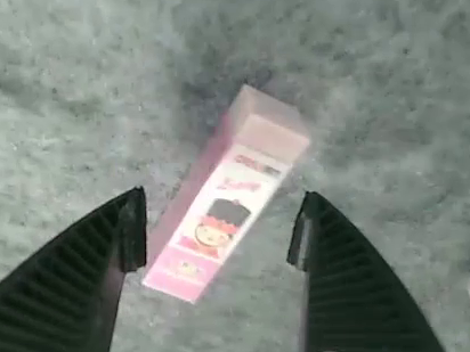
<question>The eraser — how wide is it in reality?</question>
<answer>2.2 cm</answer>
<question>Depth estimate for the eraser, please.</question>
<answer>12.3 cm</answer>
